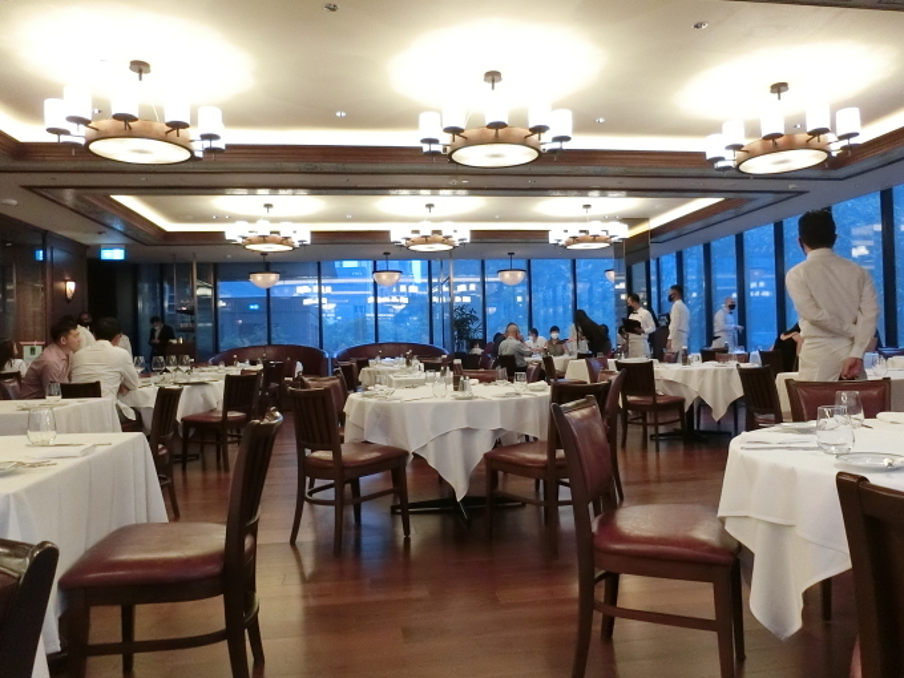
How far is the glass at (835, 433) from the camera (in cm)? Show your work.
Edge pixels: (835, 405), (835, 455)
Physical span ≈ 13.1 cm
Span in the image = 455 − 405 = 50 px
Focal length ≈ 650 px
Distance from the camera = focal length × physical span / span in the image = 650 × 13.1 / 50 = 170.3 cm
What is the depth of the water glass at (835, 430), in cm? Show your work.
Edge pixels: (835, 405), (835, 455)
Physical span ≈ 13.2 cm
Span in the image = 455 − 405 = 50 px
Distance from the camera = focal length × physical span / span in the image = 650 × 13.2 / 50 = 171.6 cm
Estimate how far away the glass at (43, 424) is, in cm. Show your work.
Edge pixels: (41, 407), (41, 446)
Physical span ≈ 13.7 cm
Span in the image = 446 − 407 = 39 px
Distance from the camera = focal length × physical span / span in the image = 650 × 13.7 / 39 = 228.3 cm
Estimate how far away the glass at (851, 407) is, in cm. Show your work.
Edge pixels: (845, 390), (854, 428)
Physical span ≈ 12.9 cm
Span in the image = √((854 − 845)² + (428 − 390)²) = 39 px
Distance from the camera = focal length × physical span / span in the image = 650 × 12.9 / 39 = 215.0 cm
